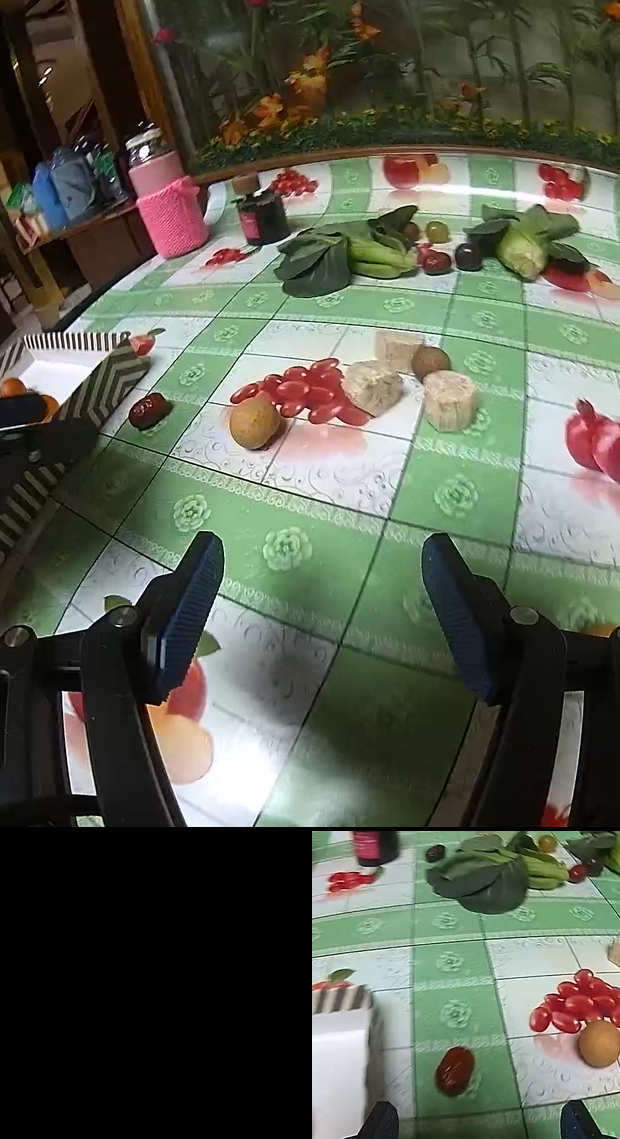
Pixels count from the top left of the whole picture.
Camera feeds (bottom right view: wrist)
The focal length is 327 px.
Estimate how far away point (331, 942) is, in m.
0.256
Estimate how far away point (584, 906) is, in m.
0.292
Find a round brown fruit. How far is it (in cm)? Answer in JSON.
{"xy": [599, 1043], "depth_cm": 17.7}
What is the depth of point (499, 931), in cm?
26.3
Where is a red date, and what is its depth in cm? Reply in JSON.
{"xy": [455, 1070], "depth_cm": 17.6}
